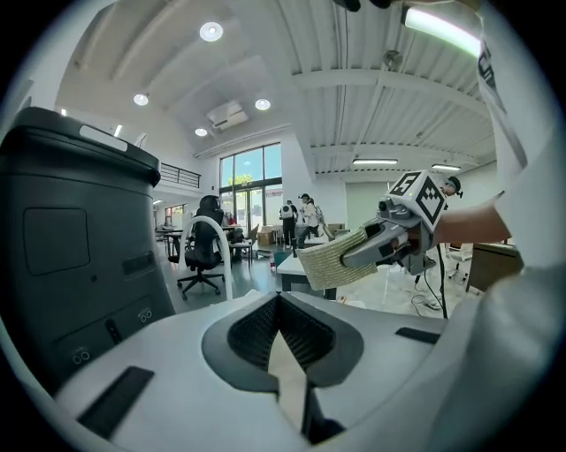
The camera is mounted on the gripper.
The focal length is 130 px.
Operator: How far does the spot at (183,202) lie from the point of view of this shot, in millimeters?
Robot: 5684 mm
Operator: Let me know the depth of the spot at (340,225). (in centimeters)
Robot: 430.2 cm
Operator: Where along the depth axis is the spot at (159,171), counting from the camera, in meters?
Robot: 0.324 m
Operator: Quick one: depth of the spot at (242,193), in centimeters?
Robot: 565.8 cm
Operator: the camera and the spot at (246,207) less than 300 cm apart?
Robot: no
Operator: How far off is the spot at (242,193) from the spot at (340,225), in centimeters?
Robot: 418.3 cm
